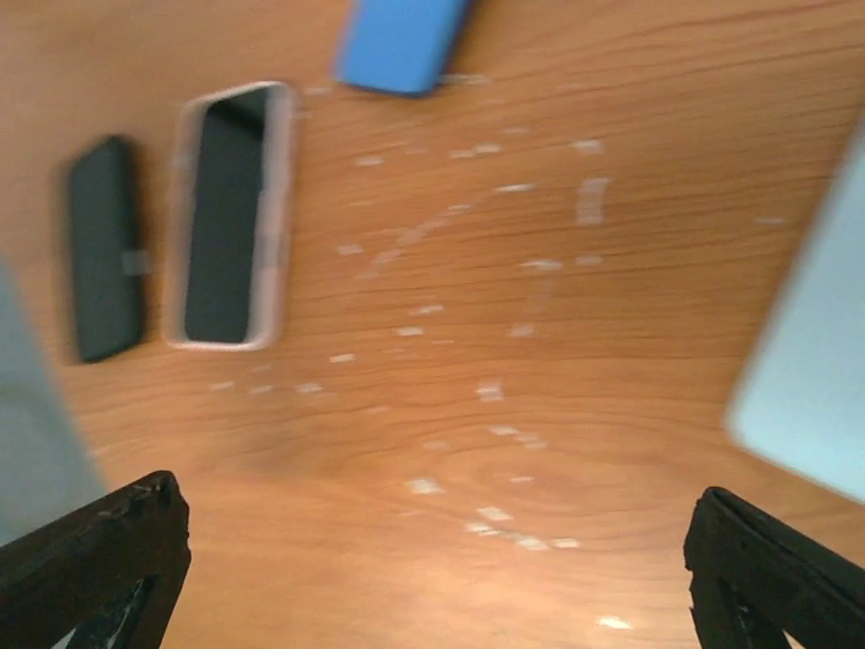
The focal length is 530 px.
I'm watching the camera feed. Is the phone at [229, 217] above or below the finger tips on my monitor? above
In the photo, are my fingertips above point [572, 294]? no
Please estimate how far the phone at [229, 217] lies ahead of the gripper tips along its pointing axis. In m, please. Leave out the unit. 0.22
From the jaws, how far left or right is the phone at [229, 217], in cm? left 12
